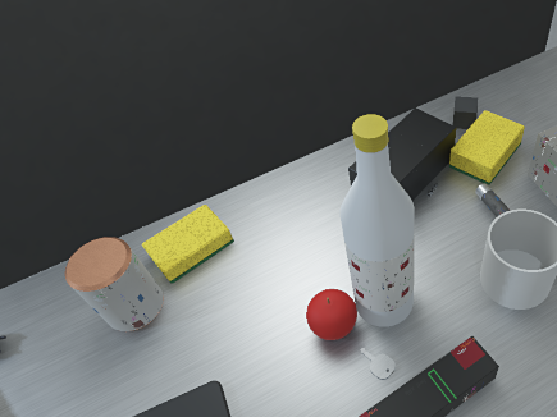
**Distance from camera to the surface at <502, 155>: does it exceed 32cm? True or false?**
true

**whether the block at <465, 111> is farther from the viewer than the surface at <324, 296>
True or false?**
true

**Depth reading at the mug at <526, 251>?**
around 64.9cm

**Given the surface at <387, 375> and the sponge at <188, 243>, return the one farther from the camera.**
the sponge at <188, 243>

